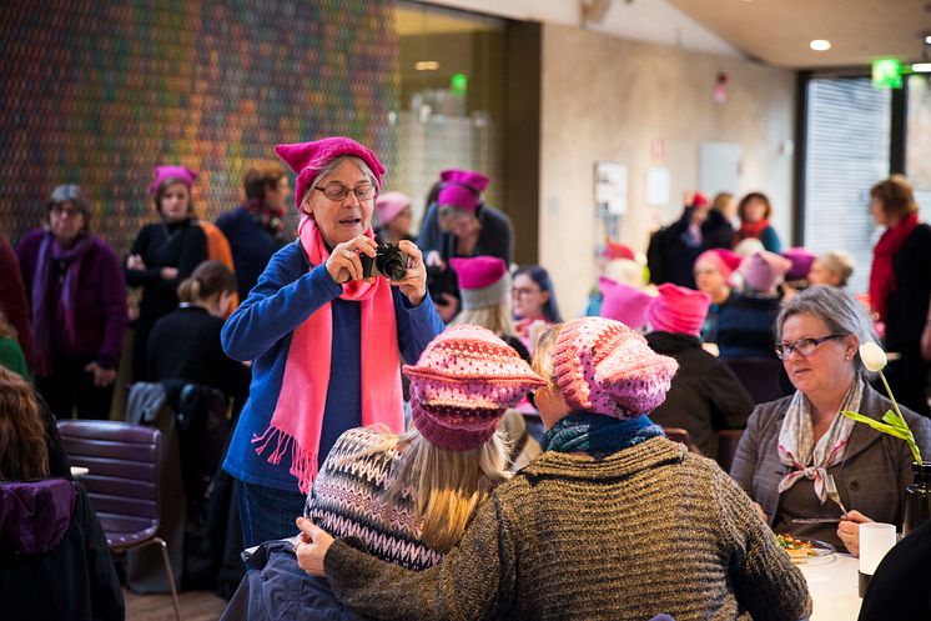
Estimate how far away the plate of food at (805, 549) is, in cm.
287.5
